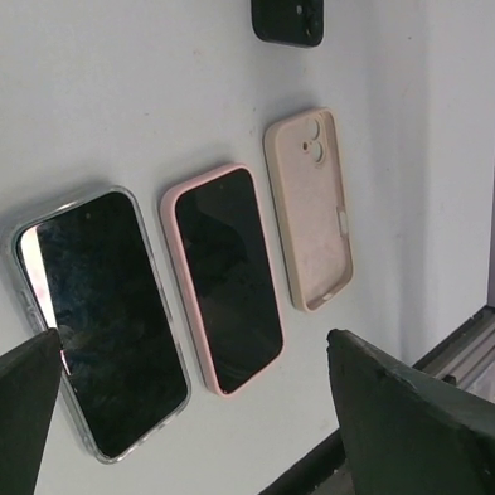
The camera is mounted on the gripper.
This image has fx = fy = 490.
(1) If the image were rotated 90 degrees clockwise, would the black phone at [287, 3] be below or above the pink-cased phone at [173, 197]?
Solution: below
(2) Is the horizontal gap from the pink-cased phone at [173, 197] to the right edge bigger than half the image width?
Solution: yes
